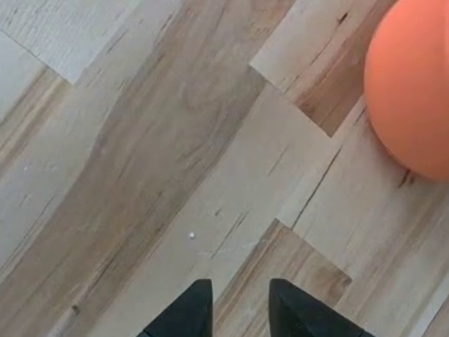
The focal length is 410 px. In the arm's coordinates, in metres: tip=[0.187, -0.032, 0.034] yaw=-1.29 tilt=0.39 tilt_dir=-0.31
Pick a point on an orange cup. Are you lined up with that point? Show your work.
Orange cup: at (434, 135)
Where the gripper would land: (207, 275)
Gap right in the image ≈ 0.066 m
Gap up in the image ≈ 0.049 m
Image right, in the arm's axes = (cos(yaw), sin(yaw)) = (cos(-1.29), sin(-1.29)) = (0.277, -0.961)
Image up, in the arm's axes = (-sin(yaw), cos(yaw)) = (0.961, 0.277)
Move = gap right · image right + gap up · image up = 0.066 · (0.277, -0.961) + 0.049 · (0.961, 0.277) = (0.065, -0.050) m
Goal = tip + move = (0.187, -0.032) + (0.065, -0.050) = (0.252, -0.082) m
Distance to move = √(0.065² + (-0.050)²) = 0.082 m
Lined up (within 0.02 m)? 0.082 ≥ 0.02, so no
